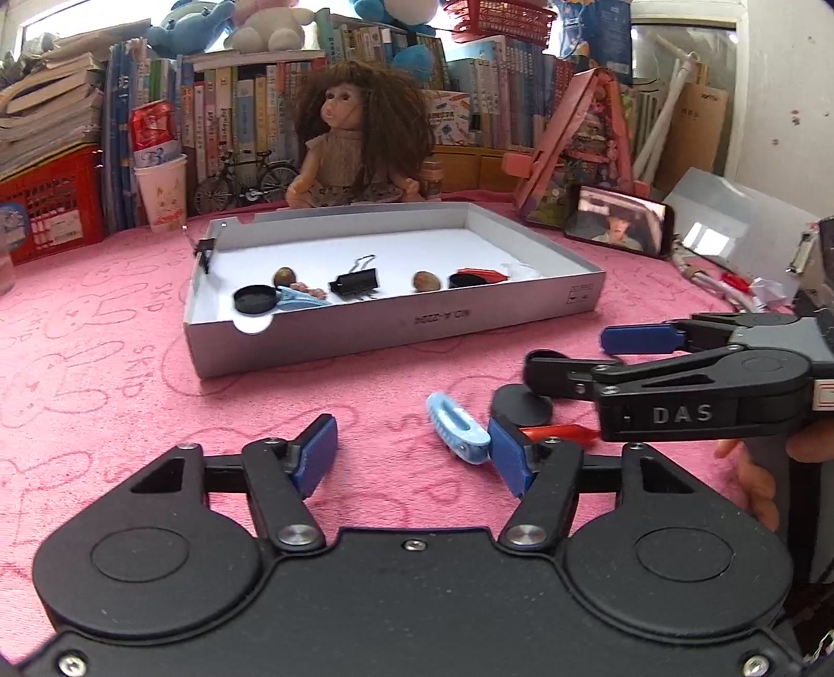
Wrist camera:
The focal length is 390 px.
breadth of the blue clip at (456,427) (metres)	0.016
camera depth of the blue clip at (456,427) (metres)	0.162
